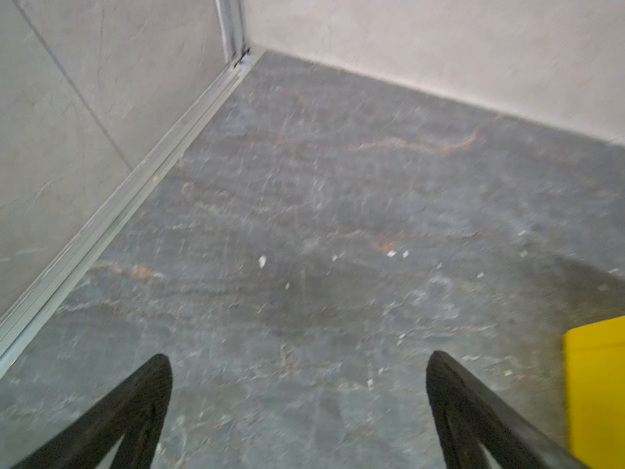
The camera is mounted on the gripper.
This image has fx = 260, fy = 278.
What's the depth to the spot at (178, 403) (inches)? 8.0 in
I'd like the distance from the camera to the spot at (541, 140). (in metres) 0.392 m
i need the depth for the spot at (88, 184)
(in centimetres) 29.0 cm
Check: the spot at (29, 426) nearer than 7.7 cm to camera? no
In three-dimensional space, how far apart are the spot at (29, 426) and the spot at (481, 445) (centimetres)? 29.0 cm
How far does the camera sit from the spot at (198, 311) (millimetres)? 236 mm
